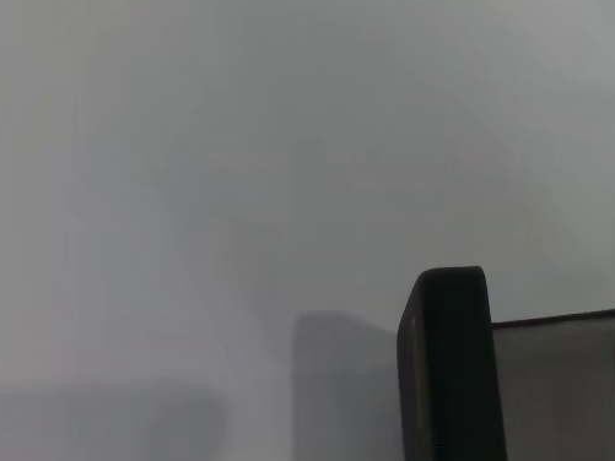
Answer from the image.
What's the distance to pixel (x=285, y=302) from the camera position, in metres? Round it. Reply in plain English.
Answer:
I'd say 0.29 m.
Estimate the distance from the camera to pixel (x=281, y=392). (in metres) Round it. Reply in plain English.
Answer:
Depth: 0.28 m.
Using depth, how far is pixel (x=285, y=302) from pixel (x=46, y=113), in metres? Round it. Reply in plain English.
Answer:
Estimated: 0.14 m.
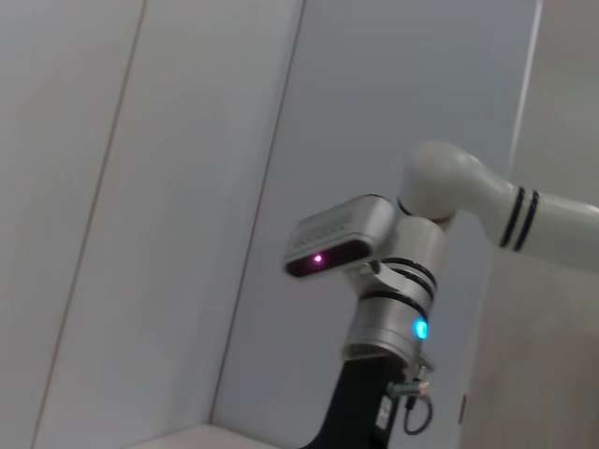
What's the distance to pixel (x=527, y=415) from the camera position, in metres? Round it. Reply in plain English.
Answer:
I'd say 1.60 m.
Estimate the distance from the camera to pixel (x=394, y=41). (in metres) Round it. Reply in plain English.
Answer:
Depth: 0.88 m.
Using depth, how far is pixel (x=133, y=366) from pixel (x=502, y=315), in metres? Round it. Reply in plain English.
Answer:
Estimated: 1.24 m.
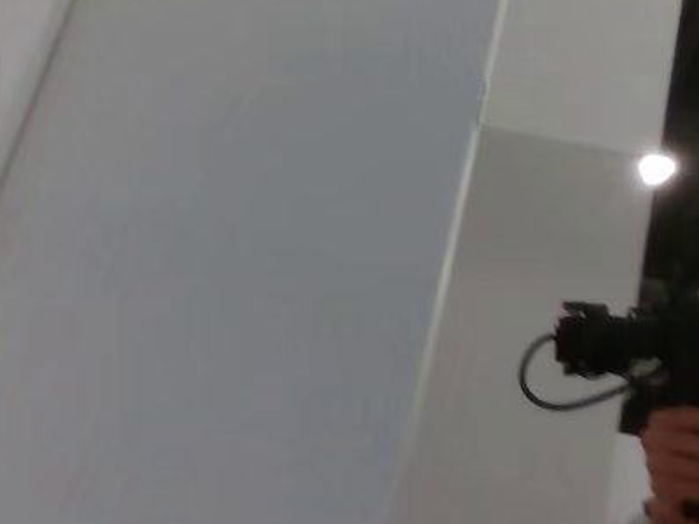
What's the distance to pixel (x=322, y=86) from the camera position, in metres? Round it. Reply in plain English.
Answer:
I'd say 0.89 m.
Estimate the distance from the camera to pixel (x=582, y=86). (in metres) Round it. Reply in plain English.
Answer:
Depth: 2.02 m.
Using depth, how far is pixel (x=582, y=86) from pixel (x=416, y=9), in metres? Round it. Reply in plain English.
Answer:
Estimated: 1.18 m.
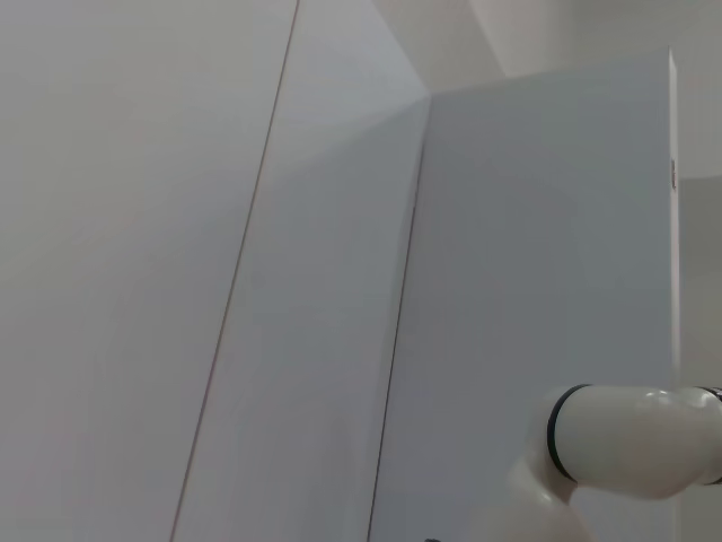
What's the distance to pixel (x=642, y=80) from the camera position, in metres? Round it. Reply in plain English.
Answer:
I'd say 0.97 m.
Estimate the distance from the camera to pixel (x=257, y=250). (in metres) Round it. Reply in plain English.
Answer:
Depth: 0.73 m.
Using depth, how far is pixel (x=419, y=172) from pixel (x=659, y=447), in metres? Round it. Reply in plain English.
Answer:
Estimated: 0.66 m.
